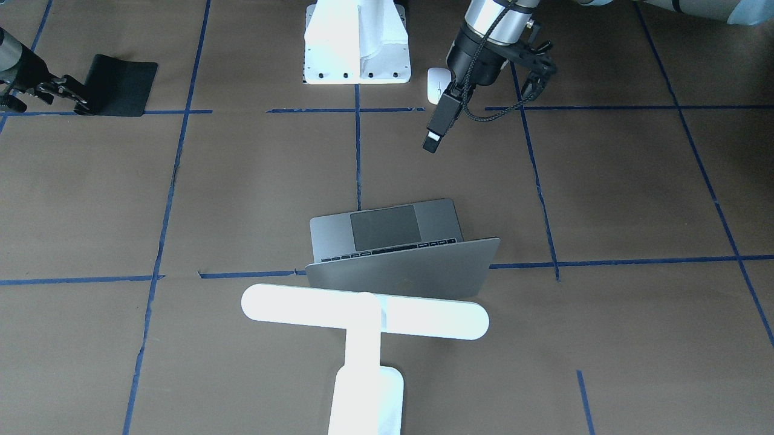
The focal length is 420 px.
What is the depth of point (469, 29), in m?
0.524
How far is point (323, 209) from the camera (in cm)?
88.6
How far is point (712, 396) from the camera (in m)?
0.768
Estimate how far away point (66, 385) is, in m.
0.728
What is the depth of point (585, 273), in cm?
85.2
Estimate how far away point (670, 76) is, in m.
1.085
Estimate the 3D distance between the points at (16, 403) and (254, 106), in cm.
72.0
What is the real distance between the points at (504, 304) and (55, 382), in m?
0.821
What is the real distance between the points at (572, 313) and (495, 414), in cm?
24.8
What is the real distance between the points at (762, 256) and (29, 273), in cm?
149.0
